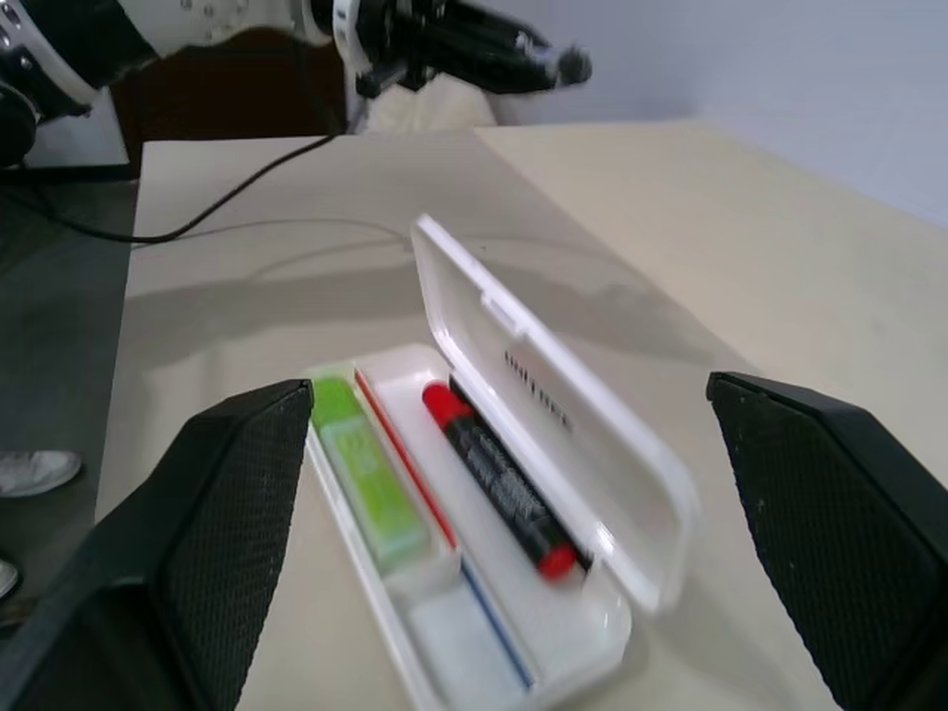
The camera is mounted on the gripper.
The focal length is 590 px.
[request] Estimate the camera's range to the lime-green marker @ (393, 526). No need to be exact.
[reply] Estimated at 10 inches.
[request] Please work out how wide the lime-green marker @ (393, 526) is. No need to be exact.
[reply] 1 inch wide.
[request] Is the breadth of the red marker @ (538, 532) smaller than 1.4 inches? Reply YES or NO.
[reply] YES.
